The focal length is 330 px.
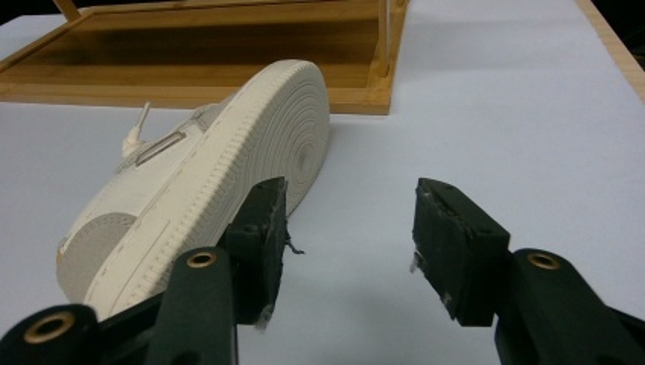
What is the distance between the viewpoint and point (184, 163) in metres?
0.131

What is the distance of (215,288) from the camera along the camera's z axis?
0.060 meters

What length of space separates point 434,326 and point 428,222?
7.5 centimetres

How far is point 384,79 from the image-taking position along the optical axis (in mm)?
252

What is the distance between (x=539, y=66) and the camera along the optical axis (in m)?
0.253

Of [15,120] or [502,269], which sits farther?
[15,120]

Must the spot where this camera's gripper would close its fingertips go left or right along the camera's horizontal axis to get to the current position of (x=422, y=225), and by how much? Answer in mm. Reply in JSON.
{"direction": "right", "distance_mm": 19}

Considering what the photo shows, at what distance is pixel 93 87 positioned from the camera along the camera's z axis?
0.314m

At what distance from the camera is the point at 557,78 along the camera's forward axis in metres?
0.239

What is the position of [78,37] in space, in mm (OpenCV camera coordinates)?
(-315, -187, 424)

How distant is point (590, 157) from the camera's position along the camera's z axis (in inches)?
7.35

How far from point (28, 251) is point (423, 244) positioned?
0.235 m

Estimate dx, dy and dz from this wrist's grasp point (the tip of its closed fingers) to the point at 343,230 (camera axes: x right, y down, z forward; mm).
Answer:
(2, 19, 66)

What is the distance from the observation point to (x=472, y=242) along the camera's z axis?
0.068 metres

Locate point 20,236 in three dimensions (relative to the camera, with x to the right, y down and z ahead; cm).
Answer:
(-19.2, 3.5, 20.9)

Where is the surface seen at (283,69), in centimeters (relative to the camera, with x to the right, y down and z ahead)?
(-1.8, -5.3, 15.5)

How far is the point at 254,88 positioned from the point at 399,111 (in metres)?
0.126

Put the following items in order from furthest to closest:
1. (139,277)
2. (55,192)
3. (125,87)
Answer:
(125,87)
(55,192)
(139,277)

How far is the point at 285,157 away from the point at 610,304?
15.3cm

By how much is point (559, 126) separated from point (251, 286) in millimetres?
220

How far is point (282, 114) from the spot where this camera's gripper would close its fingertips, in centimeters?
6.1

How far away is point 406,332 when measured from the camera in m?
0.139

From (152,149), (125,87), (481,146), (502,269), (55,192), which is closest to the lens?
(502,269)

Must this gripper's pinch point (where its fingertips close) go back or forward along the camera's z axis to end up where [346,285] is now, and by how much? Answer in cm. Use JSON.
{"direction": "forward", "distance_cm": 4.5}

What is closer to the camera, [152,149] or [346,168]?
[152,149]

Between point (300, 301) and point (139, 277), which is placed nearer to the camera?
point (139, 277)

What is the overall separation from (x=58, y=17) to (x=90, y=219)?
567 mm
